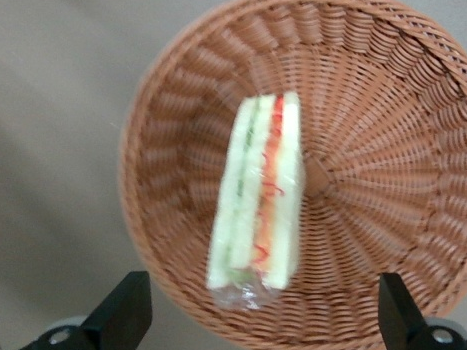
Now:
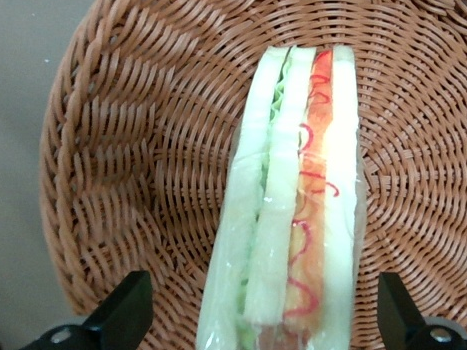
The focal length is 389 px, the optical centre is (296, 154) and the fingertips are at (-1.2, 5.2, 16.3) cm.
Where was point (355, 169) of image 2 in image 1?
[294, 178]
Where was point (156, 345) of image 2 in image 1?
[185, 274]
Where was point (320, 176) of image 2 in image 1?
[272, 184]
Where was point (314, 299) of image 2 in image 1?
[266, 254]
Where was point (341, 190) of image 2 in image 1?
[285, 192]
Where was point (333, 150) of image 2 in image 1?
[280, 167]
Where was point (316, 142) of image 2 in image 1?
[270, 164]
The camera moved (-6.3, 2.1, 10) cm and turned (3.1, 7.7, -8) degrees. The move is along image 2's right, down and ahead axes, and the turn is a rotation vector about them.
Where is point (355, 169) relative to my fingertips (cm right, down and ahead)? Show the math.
In image 1: (294, 178)
Lens distortion: small
With the camera's turn undone = (294, 178) rotated by (-3.1, -7.7, 8) degrees = (237, 195)
Disparity in x = 237 - 355 = -118 px
Pixels from centre = 237 - 296 = -59 px
Depth = (focal length · move right - pixels from centre · move ahead) / disparity = (389 · (-6.3) - (-59) · 10) / (-118) = (-2450.7 - (-590)) / (-118) = -1860.7 / (-118) = 15.8 cm
Right of the camera = (x - centre x) · depth / focal length = (355 - 296) · 15.8 / 389 = 2.4 cm
Down from the camera = (y - centre y) · depth / focal length = (169 - 154) · 15.8 / 389 = 0.6 cm
From the fingertips = (right, down, depth) - fingertips = (2.4, 0.6, 15.8) - (-1.2, 5.2, 16.3) = (3.6, -4.6, -0.5) cm
Between the fingers? no
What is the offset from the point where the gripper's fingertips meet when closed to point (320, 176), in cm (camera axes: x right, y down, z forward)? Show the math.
In image 1: (272, 184)
Lens distortion: small
With the camera's turn undone = (272, 184) rotated by (-3.1, -7.7, 8) degrees = (213, 199)
Disparity in x = 213 - 320 = -107 px
Pixels from centre = 213 - 296 = -83 px
Depth = (focal length · move right - pixels from centre · move ahead) / disparity = (389 · (-6.3) - (-83) · 10) / (-107) = (-2450.7 - (-830)) / (-107) = -1620.7 / (-107) = 15.1 cm
Right of the camera = (x - centre x) · depth / focal length = (320 - 296) · 15.1 / 389 = 0.9 cm
Down from the camera = (y - centre y) · depth / focal length = (176 - 154) · 15.1 / 389 = 0.9 cm
From the fingertips = (right, down, depth) - fingertips = (0.9, 0.9, 15.1) - (-1.2, 5.2, 16.3) = (2.1, -4.3, -1.2) cm
Between the fingers? no
